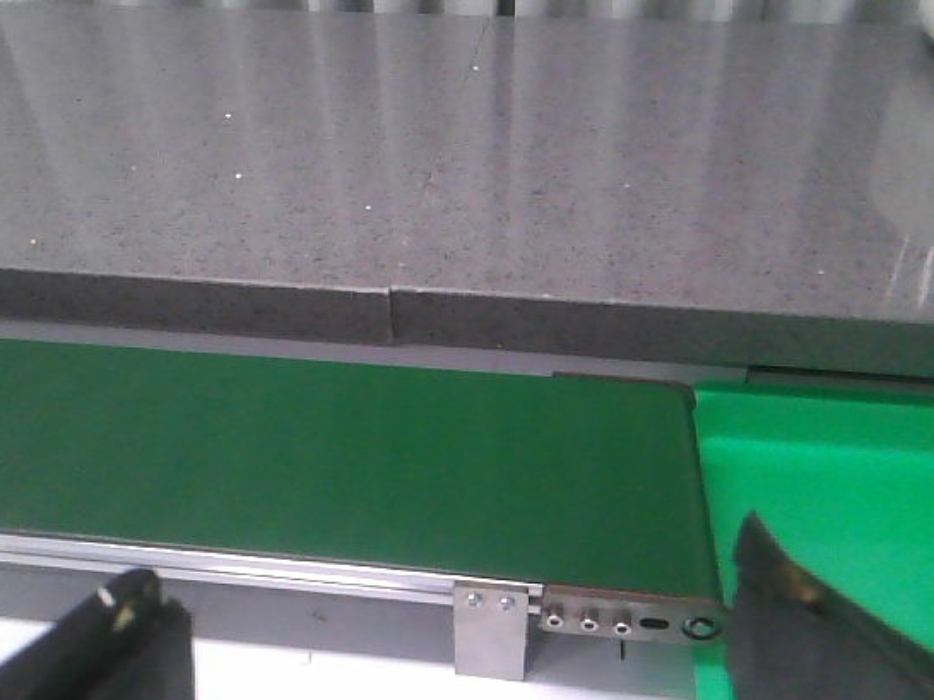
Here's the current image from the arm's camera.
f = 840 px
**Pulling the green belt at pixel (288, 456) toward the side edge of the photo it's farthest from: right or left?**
right

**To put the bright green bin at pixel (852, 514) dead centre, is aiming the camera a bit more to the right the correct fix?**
yes

